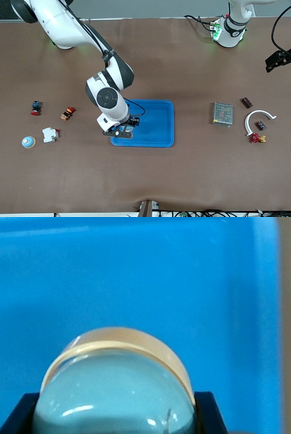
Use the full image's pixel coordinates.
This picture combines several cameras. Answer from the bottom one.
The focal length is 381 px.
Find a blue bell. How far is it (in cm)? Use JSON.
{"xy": [115, 420], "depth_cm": 11.9}
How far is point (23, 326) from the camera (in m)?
0.29
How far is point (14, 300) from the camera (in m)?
0.29
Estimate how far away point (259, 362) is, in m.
0.26
